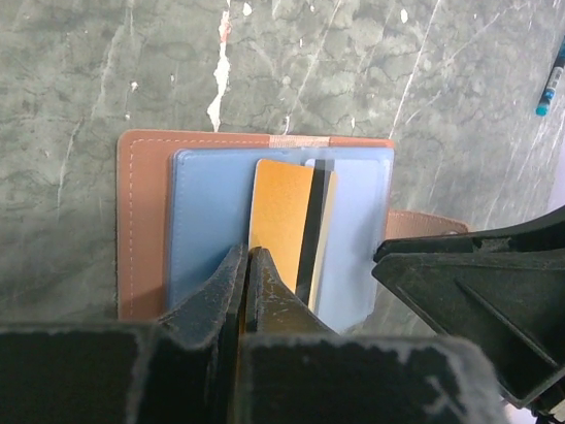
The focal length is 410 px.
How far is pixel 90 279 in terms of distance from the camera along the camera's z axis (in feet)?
0.397

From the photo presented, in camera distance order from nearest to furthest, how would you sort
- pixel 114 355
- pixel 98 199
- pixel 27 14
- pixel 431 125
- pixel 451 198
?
pixel 114 355 → pixel 27 14 → pixel 98 199 → pixel 431 125 → pixel 451 198

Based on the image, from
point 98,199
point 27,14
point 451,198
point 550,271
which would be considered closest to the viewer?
point 27,14

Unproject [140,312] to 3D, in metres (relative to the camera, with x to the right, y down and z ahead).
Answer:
(-0.048, 0.034, 0.135)

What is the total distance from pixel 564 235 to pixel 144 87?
203 mm

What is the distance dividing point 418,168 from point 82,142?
0.209 meters

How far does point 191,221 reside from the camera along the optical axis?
13.9cm

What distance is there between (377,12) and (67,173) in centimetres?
16.4

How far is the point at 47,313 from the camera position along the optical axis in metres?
0.114

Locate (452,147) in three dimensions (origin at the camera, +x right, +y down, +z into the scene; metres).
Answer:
(0.123, -0.047, 0.295)

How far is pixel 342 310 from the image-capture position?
0.689 ft

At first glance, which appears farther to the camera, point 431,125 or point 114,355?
point 431,125

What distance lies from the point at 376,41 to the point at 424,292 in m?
0.124

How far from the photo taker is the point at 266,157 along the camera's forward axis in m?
0.158

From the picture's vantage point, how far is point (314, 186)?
17.4 centimetres

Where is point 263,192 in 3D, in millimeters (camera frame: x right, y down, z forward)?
(-7, -7, 153)

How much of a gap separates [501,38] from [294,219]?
27.0 centimetres

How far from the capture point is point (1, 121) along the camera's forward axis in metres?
0.096

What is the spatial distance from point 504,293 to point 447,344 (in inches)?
6.46

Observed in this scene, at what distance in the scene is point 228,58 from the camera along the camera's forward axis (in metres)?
0.141

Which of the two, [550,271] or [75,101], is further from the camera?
[550,271]

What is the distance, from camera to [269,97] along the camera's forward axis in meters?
0.159

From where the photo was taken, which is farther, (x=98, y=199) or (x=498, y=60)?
(x=498, y=60)
